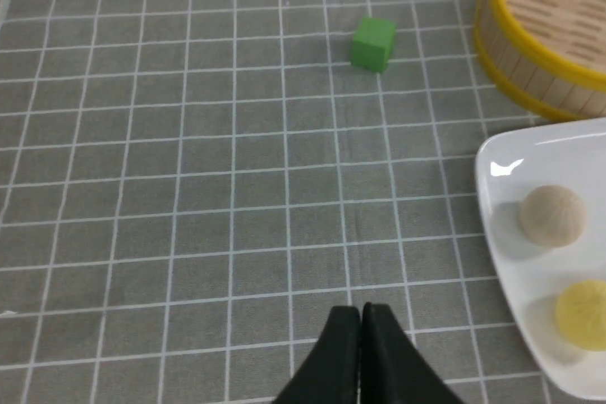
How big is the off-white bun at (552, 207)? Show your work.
Actual size ≈ 5.2 cm
Endpoints: (552, 185), (552, 247)
Size in the image = 247 − 185 = 62 px
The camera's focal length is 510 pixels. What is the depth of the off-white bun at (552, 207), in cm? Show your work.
Depth = focal length × actual size / size in the image = 510 × 5.2 / 62 = 42.8 cm
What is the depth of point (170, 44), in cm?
54.2
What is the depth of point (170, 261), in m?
0.431
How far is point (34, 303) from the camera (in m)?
0.409
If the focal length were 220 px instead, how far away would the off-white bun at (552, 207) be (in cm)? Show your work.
Depth = focal length × actual size / size in the image = 220 × 5.2 / 62 = 18.5 cm
